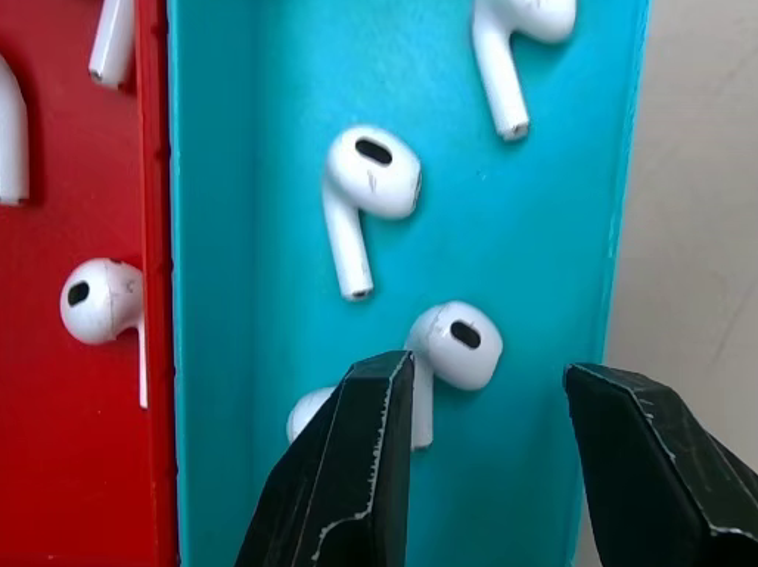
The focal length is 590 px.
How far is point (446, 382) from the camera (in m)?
0.115
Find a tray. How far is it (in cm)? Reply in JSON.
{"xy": [510, 236], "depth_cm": 11.1}
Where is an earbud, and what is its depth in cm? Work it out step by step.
Location: (373, 171)
Opposite edges: (352, 300), (380, 130)
Apparent size = √((380 − 352)² + (300 − 130)²) = 172 px
Real size ≈ 3.1 cm
Depth = focal length × real size / apparent size = 590 × 3.1 / 172 = 10.6 cm
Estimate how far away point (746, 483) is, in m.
0.066
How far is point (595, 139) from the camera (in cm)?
10.9
